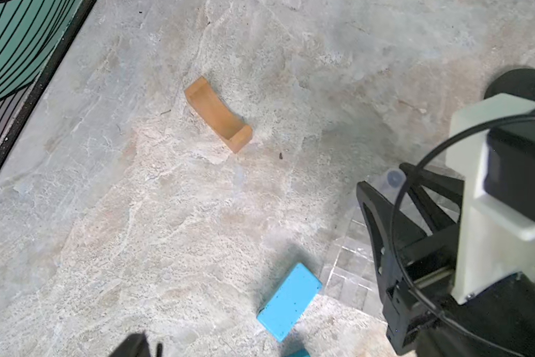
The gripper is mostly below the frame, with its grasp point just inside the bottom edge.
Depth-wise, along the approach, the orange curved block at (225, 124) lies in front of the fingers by 266 millimeters.
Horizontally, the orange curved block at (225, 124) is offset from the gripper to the left.
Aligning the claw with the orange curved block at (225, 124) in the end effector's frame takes 61 millimeters left and 48 millimeters down.
